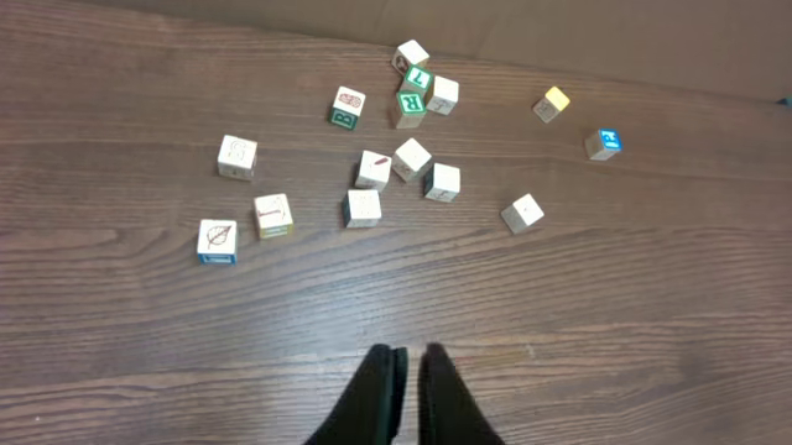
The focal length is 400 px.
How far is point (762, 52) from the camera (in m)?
0.632
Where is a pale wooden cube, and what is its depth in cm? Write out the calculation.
Location: (524, 211)
Endpoints: (508, 224), (536, 204)
Span in the image = sqrt((536 - 508)^2 + (224 - 204)^2) = 34 px
Physical span: about 3.9 cm
Distance from the camera = focal length * physical span / span in the image = 400 * 3.9 / 34 = 45.9 cm
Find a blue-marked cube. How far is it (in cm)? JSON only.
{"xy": [603, 142], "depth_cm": 53.6}
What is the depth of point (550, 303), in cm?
45.4
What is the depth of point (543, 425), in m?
0.400
